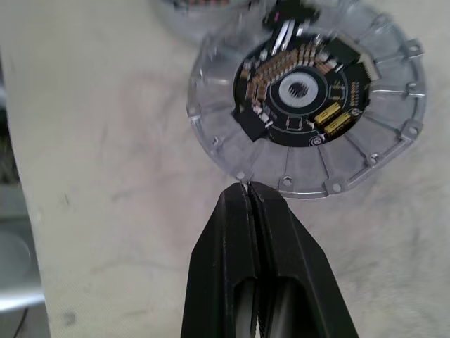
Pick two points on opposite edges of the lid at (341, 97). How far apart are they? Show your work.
True size: about 9.8 cm
Opposite edges: (188, 111), (424, 90)
Size in the image = sqrt((424 - 188)^2 + (111 - 90)^2) = 237 px
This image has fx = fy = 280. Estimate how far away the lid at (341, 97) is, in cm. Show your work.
Depth = focal length * true size / size in the image = 280 * 9.8 / 237 = 11.6 cm
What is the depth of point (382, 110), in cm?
11.3
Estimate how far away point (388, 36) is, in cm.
12.1
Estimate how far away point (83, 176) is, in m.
0.16
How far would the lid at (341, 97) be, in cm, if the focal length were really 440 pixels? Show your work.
Depth = focal length * true size / size in the image = 440 * 9.8 / 237 = 18.2 cm
